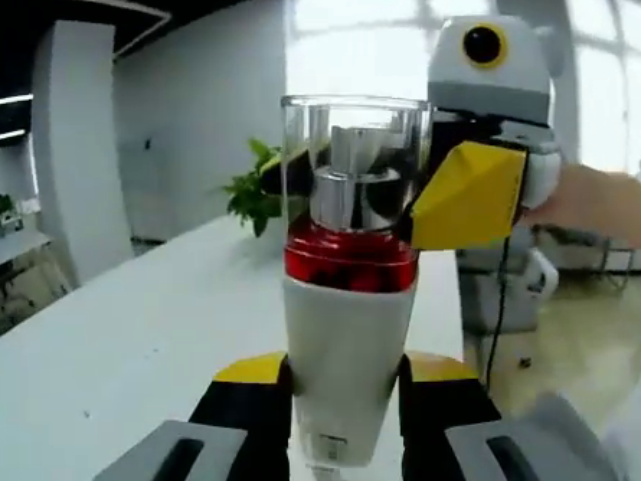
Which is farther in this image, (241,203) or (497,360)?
(497,360)

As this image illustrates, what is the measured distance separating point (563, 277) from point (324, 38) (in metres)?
2.734

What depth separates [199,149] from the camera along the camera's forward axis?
2566 mm

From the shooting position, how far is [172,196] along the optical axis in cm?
283.2

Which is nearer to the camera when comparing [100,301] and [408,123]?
[408,123]

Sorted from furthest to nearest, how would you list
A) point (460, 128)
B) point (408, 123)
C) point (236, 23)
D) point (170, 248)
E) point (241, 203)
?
1. point (236, 23)
2. point (170, 248)
3. point (241, 203)
4. point (460, 128)
5. point (408, 123)

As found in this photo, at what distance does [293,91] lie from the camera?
2180 mm

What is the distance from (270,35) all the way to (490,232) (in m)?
2.633

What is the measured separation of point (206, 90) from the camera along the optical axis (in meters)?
2.364

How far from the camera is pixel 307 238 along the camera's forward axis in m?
0.075

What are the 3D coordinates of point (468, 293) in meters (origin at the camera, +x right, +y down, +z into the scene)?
(0.667, 0.245, 1.253)

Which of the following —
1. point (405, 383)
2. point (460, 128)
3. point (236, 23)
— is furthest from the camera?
point (236, 23)

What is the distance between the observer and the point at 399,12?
1727mm

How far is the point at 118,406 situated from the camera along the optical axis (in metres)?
0.401

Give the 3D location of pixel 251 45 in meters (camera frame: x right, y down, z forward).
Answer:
(-0.600, -1.618, 2.128)

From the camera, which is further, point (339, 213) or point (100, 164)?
point (100, 164)

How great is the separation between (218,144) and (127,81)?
1602 millimetres

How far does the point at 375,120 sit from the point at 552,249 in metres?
2.412

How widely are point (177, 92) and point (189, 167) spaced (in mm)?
756

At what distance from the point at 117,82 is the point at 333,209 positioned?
3967mm

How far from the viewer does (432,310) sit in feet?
2.139

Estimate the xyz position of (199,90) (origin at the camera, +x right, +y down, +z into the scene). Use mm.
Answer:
(-1122, -1351, 2381)

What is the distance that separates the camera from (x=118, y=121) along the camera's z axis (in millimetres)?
2774
